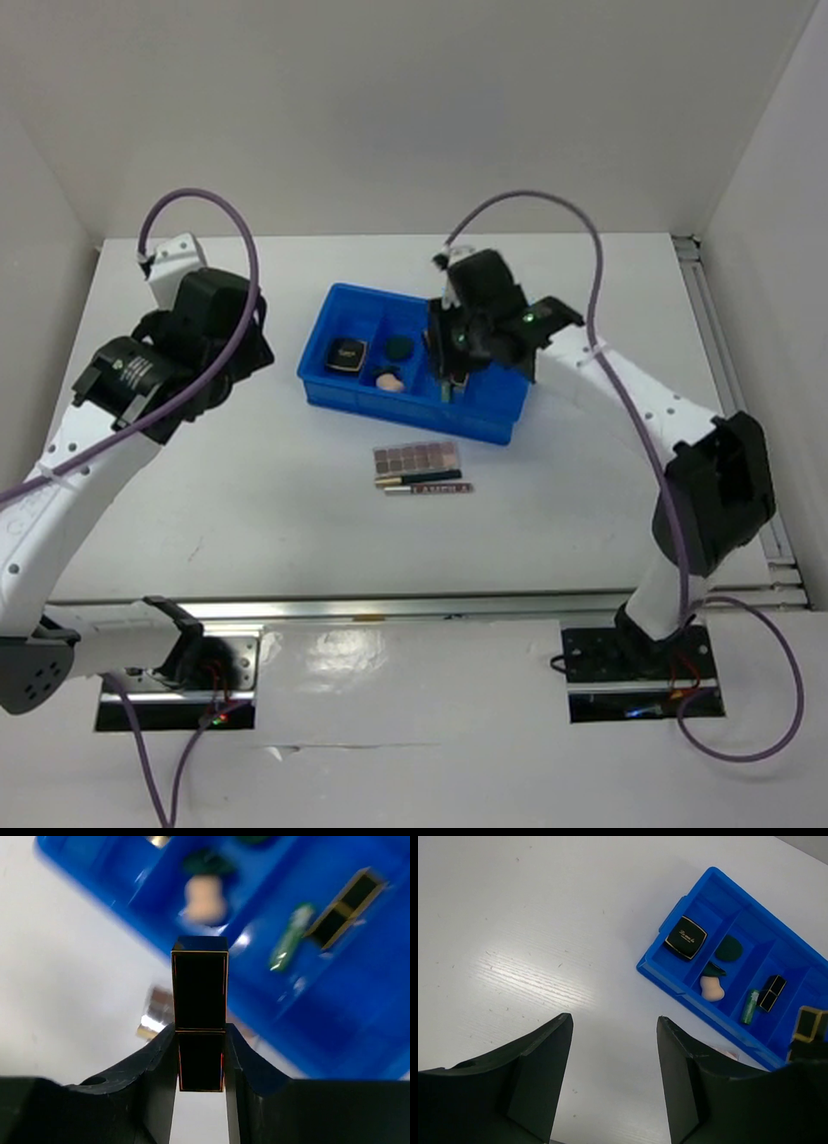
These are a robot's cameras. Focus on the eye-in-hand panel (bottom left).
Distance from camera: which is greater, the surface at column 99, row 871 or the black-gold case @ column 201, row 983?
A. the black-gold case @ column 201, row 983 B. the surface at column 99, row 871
B
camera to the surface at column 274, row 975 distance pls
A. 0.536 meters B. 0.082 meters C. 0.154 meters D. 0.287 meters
D
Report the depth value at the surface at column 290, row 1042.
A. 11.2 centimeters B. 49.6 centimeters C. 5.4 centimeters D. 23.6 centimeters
D
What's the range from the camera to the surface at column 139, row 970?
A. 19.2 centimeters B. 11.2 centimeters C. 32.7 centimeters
C
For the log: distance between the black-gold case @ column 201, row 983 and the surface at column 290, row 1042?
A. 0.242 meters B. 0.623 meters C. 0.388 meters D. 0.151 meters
D
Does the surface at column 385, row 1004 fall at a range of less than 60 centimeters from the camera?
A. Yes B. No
A
